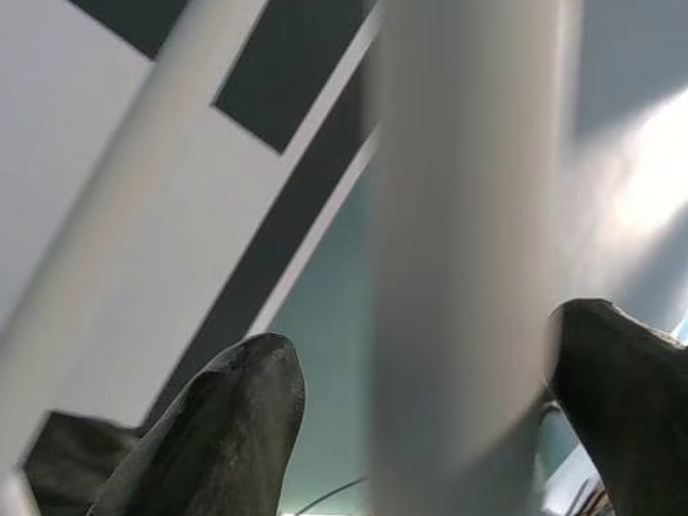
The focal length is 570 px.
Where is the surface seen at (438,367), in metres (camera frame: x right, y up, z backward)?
(0.014, -0.017, -0.083)

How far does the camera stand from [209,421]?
0.067 m

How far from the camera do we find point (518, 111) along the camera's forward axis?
3.22 inches

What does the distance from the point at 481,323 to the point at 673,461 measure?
0.100ft

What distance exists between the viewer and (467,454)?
0.271 feet

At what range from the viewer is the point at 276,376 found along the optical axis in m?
0.089

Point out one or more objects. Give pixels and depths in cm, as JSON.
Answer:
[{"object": "leg", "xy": [467, 285], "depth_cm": 8.1}]

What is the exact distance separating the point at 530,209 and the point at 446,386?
30 mm

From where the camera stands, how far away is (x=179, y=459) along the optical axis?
0.205ft

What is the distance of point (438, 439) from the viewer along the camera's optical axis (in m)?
0.084

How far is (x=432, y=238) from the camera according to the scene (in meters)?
0.083

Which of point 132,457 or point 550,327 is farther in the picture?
point 550,327

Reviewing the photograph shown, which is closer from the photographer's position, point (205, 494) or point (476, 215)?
point (205, 494)

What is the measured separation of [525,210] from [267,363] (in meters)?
0.046

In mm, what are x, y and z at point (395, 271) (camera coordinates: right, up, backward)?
(8, -2, -88)

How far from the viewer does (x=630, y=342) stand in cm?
7.7
